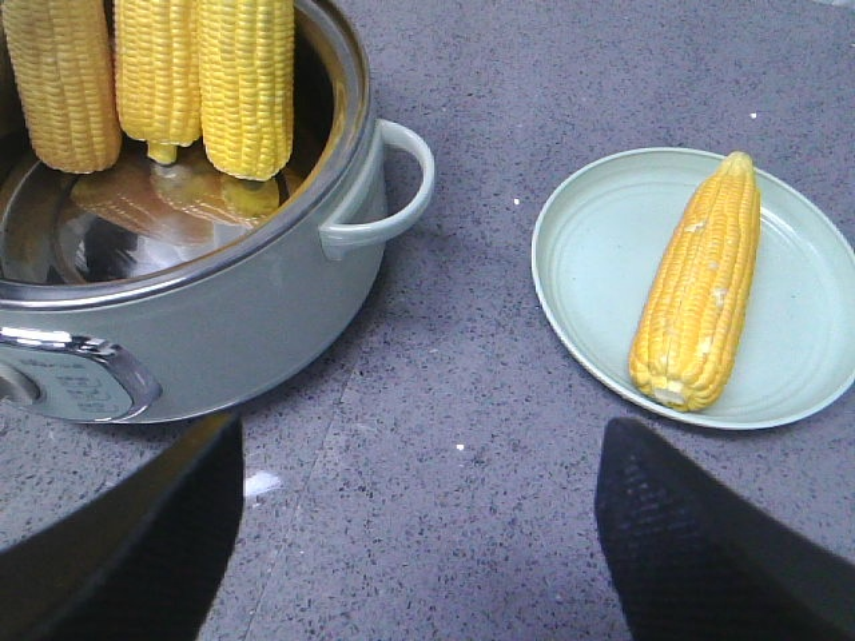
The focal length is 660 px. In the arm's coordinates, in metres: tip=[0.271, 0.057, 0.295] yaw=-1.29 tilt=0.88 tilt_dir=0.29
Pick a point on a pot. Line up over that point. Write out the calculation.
Pot: at (140, 317)
Spot straight below the gripper: (421, 596)
Offset right in the picture ≈ -0.112 m
Offset up in the picture ≈ 0.089 m
Picture right, in the arm's axes = (cos(yaw), sin(yaw)) = (cos(-1.29), sin(-1.29)) = (0.277, -0.961)
Picture up, in the arm's axes = (-sin(yaw), cos(yaw)) = (0.961, 0.277)
Move = offset right × picture right + offset up × picture up = -0.112 × (0.277, -0.961) + 0.089 × (0.961, 0.277) = (0.055, 0.132) m
New position = tip + move = (0.271, 0.057) + (0.055, 0.132) = (0.326, 0.189) m
Distance to move = √(0.055² + 0.132²) = 0.143 m
Lined up to begin with (within 0.02 m)? 0.143 ≥ 0.02, so no
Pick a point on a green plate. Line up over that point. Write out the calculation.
Green plate: at (604, 227)
Spot straight below the gripper: (421, 596)
Offset right in the picture ≈ 0.117 m
Offset up in the picture ≈ 0.221 m
Picture right, in the arm's axes = (cos(yaw), sin(yaw)) = (cos(-1.29), sin(-1.29)) = (0.277, -0.961)
Picture up, in the arm's axes = (-sin(yaw), cos(yaw)) = (0.961, 0.277)
Move = offset right × picture right + offset up × picture up = 0.117 × (0.277, -0.961) + 0.221 × (0.961, 0.277) = (0.245, -0.051) m
New position = tip + move = (0.271, 0.057) + (0.245, -0.051) = (0.516, 0.006) m
Distance to move = √(0.245² + (-0.051)²) = 0.250 m
Lined up to begin with (within 0.02 m)? 0.250 ≥ 0.02, so no
